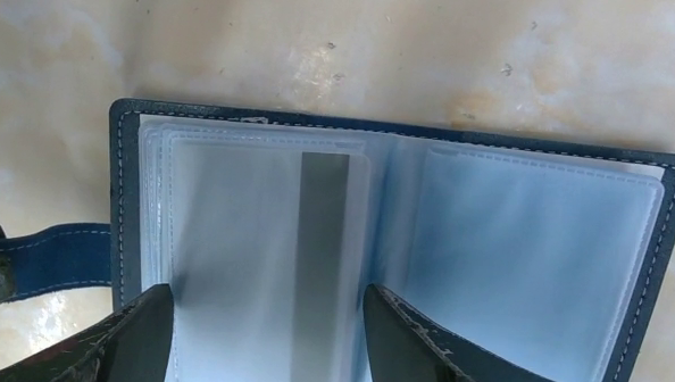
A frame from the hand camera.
Estimate depth: the point at (53,131).
(1) 21.5 cm
(2) 15.2 cm
(3) 10.8 cm
Answer:
2
What depth does the camera see the point at (6,8) at?
(1) 8.4 cm
(2) 14.3 cm
(3) 5.0 cm
Answer:
2
Report the point-to-point distance between the point at (240,19) and the point at (6,8).
(1) 3.6 cm
(2) 15.4 cm
(3) 31.9 cm
(4) 7.4 cm
Answer:
4
